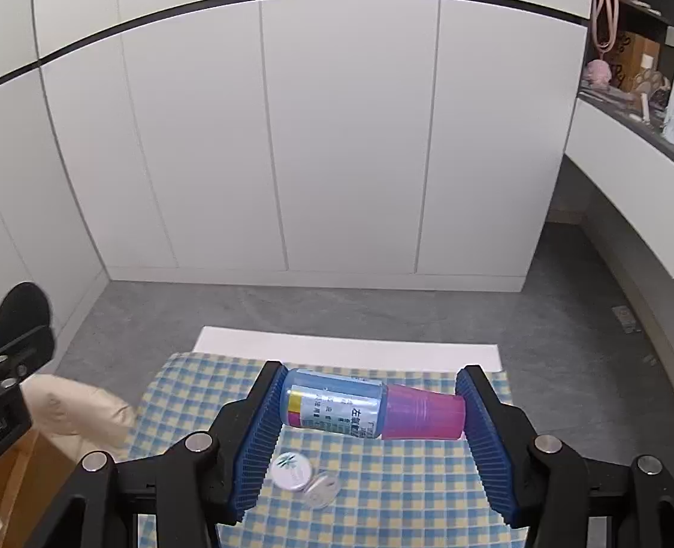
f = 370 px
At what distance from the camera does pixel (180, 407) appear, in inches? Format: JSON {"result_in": 21.5}
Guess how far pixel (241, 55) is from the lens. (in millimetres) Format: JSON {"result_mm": 887}
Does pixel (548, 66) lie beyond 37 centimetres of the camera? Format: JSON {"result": true}
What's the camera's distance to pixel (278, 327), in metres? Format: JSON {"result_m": 1.289}
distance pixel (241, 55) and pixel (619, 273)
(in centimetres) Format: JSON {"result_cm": 177.2}
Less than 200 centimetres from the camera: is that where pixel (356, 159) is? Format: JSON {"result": true}
